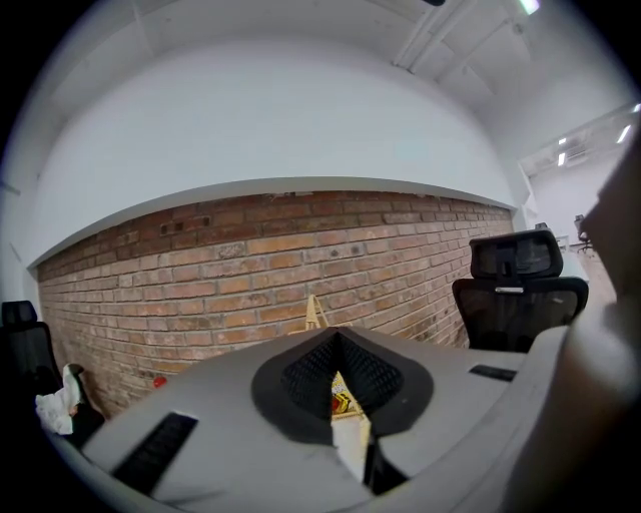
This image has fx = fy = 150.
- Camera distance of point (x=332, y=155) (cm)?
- 42.3 centimeters
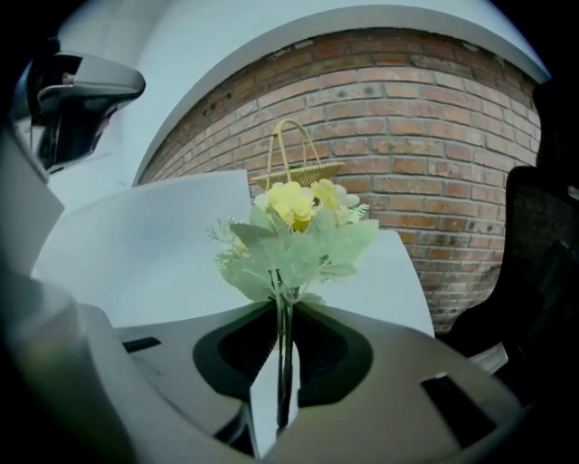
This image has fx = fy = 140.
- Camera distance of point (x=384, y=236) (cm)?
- 37.0 centimeters
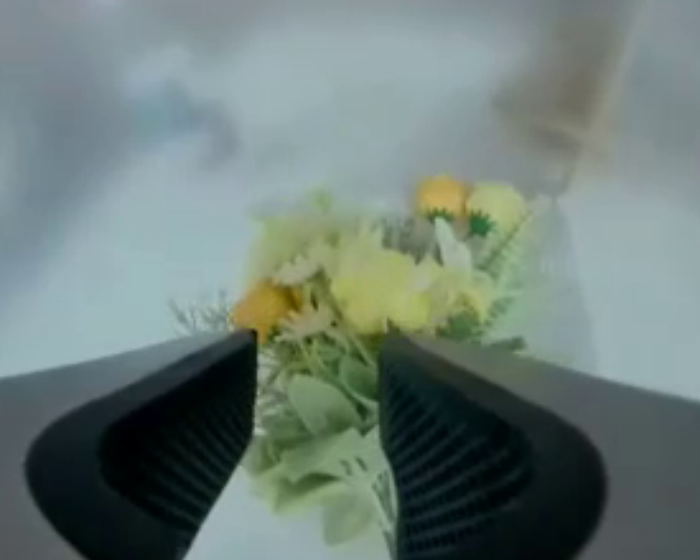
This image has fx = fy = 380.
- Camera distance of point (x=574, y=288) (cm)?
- 22.2 centimeters
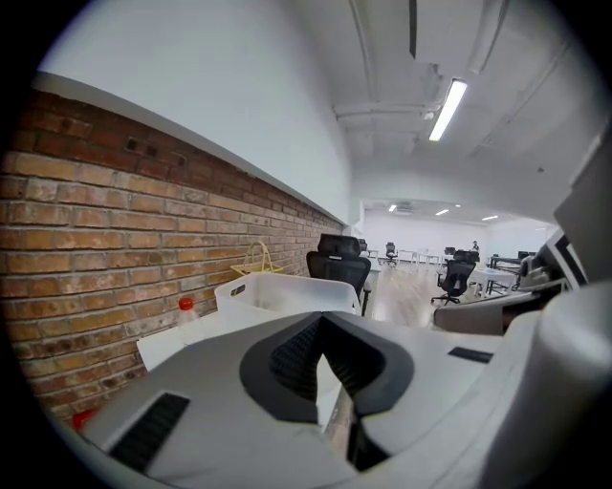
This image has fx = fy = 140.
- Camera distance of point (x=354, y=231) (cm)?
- 336.6 centimeters
